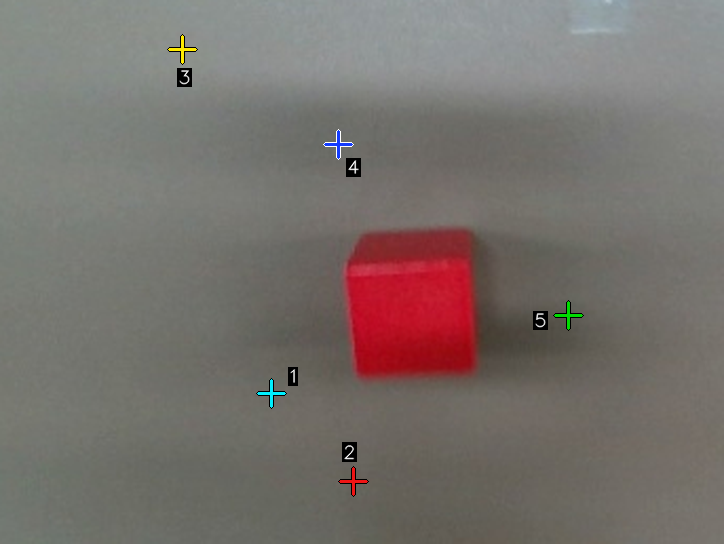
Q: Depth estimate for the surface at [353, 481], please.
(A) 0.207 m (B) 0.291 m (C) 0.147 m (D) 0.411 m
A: (D) 0.411 m
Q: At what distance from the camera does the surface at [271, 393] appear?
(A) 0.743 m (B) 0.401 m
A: (B) 0.401 m
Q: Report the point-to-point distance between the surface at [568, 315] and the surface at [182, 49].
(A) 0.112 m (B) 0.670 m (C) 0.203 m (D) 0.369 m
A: (C) 0.203 m
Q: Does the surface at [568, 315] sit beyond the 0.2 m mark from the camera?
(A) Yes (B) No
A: (A) Yes
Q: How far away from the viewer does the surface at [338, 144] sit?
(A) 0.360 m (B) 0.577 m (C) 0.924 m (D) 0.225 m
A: (A) 0.360 m
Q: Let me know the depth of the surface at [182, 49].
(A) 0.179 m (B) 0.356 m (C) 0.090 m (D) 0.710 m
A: (B) 0.356 m
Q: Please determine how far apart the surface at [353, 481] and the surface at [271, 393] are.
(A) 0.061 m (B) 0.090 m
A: (A) 0.061 m
